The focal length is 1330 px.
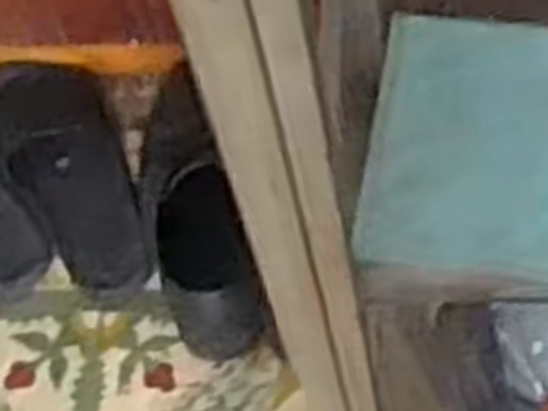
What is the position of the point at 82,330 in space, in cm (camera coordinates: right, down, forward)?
(-16.5, 10.8, 117.2)

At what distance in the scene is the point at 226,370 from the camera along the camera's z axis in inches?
44.39

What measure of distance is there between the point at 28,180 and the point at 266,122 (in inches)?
30.46

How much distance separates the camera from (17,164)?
3.968ft

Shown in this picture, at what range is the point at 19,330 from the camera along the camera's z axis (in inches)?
46.57

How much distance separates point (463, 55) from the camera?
0.727 m

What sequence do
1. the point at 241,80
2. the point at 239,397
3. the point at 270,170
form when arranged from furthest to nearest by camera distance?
the point at 239,397 > the point at 270,170 > the point at 241,80

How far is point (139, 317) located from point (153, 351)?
1.38 inches

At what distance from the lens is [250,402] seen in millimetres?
1117

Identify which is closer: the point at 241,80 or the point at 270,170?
the point at 241,80

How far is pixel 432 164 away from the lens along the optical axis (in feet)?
2.280

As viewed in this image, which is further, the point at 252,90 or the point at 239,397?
the point at 239,397

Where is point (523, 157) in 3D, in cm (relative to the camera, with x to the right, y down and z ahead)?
(13.0, -2.5, 68.7)

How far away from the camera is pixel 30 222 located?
1.203 m

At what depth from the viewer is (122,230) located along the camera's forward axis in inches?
46.79

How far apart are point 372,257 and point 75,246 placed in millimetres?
573

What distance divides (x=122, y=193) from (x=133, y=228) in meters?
0.033

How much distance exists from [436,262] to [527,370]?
0.983 ft

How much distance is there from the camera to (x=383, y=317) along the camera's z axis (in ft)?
3.208

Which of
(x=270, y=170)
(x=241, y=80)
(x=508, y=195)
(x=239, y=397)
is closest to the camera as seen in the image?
(x=241, y=80)

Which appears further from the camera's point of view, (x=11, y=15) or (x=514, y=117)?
(x=11, y=15)

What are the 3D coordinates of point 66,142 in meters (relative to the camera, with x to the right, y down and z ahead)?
(-0.184, -0.056, 1.202)

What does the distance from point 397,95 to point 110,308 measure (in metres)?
0.521
